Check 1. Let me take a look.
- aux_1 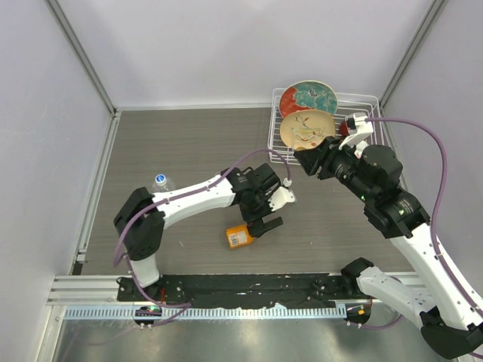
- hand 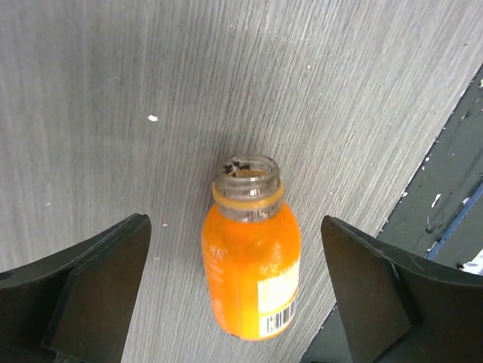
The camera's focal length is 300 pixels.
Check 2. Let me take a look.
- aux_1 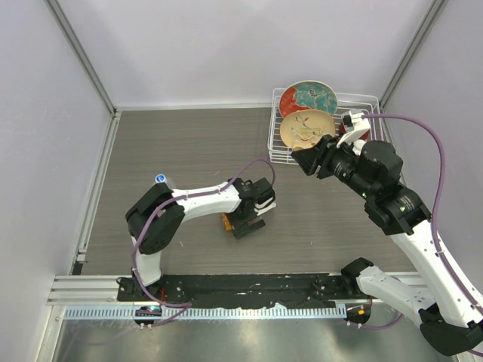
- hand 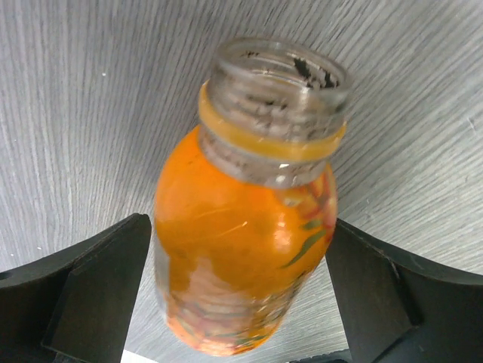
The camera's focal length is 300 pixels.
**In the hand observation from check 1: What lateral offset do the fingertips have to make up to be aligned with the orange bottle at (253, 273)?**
Right: 9 mm.

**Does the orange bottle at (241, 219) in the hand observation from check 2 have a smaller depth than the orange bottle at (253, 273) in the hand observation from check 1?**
Yes.

